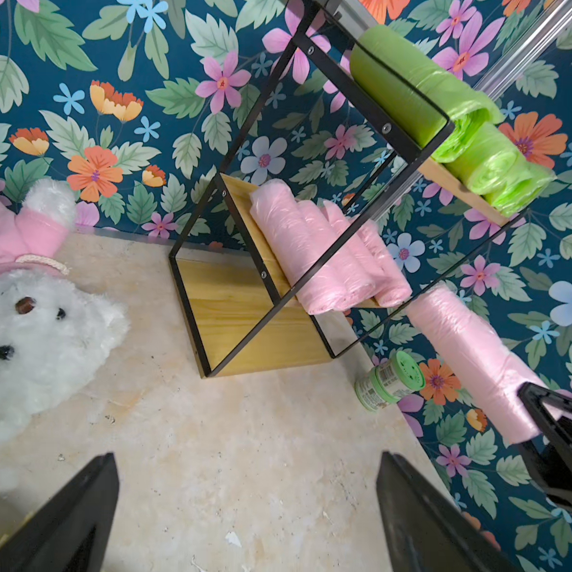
A graduated filter darkens the photo progressively toward its bottom edge. Which of the pale pink roll near x=274, y=211 or the outermost pink roll near x=488, y=369 gets darkened more? Answer: The outermost pink roll
If the image were rotated 180 degrees, which side of the outermost pink roll near x=488, y=369 would the pale pink roll near x=274, y=211 be on, left or right? Answer: Right
To help a person at the camera spot the pale pink roll near x=274, y=211, should I tell them it's right or left of the outermost pink roll near x=488, y=369? Answer: Left
Which side of the photo, top or bottom, should a crop start from so that the pale pink roll near x=274, y=211 disappears before the outermost pink roll near x=488, y=369? Answer: Top
